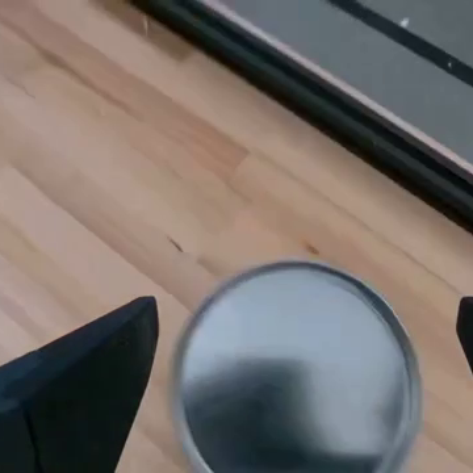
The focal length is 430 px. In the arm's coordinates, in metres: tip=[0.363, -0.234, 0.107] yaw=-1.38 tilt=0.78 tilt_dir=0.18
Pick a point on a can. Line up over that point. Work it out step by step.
Can: pixel (296, 385)
Going straight down, the gripper lands at: (289, 372)
Error right in the picture ≈ 0.004 m
Error up in the picture ≈ -0.006 m
Picture right, in the arm's axes = (cos(yaw), sin(yaw)) = (cos(-1.38), sin(-1.38)) = (0.190, -0.982)
Picture up, in the arm's axes = (-sin(yaw), cos(yaw)) = (0.982, 0.190)
Move = error right × picture right + error up × picture up = 0.004 × (0.190, -0.982) + (-0.006) × (0.982, 0.190) = (-0.005, -0.005) m
Target = tip + move = (0.363, -0.234) + (-0.005, -0.005) = (0.358, -0.239) m
Distance to move = √((-0.005)² + (-0.005)²) = 0.007 m
Lined up before moving (within 0.02 m)? 0.007 < 0.02, so yes
